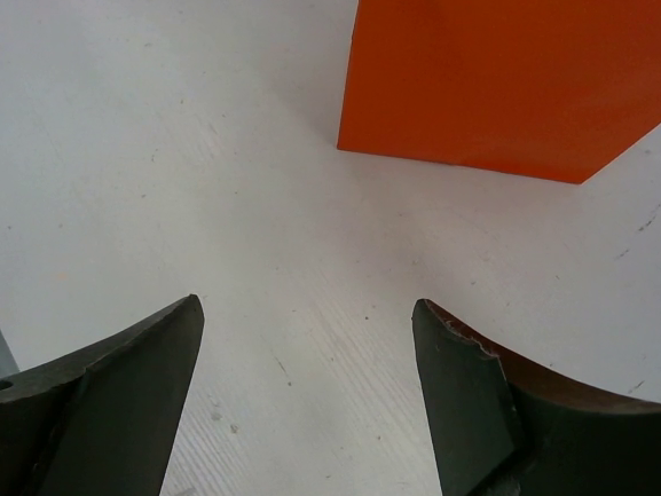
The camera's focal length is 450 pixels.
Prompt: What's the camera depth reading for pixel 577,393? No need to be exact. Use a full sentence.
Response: Pixel 577,393 has a depth from the camera of 74 millimetres.

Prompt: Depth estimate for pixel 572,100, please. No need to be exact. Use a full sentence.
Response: Pixel 572,100 has a depth from the camera of 282 millimetres.

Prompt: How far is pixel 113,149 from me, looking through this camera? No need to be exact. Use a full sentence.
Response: Relative to the camera, pixel 113,149 sits at a depth of 364 millimetres.

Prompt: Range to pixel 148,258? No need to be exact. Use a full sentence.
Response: The range from the camera to pixel 148,258 is 338 millimetres.

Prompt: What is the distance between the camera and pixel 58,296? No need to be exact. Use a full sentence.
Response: Pixel 58,296 has a depth from the camera of 325 millimetres.

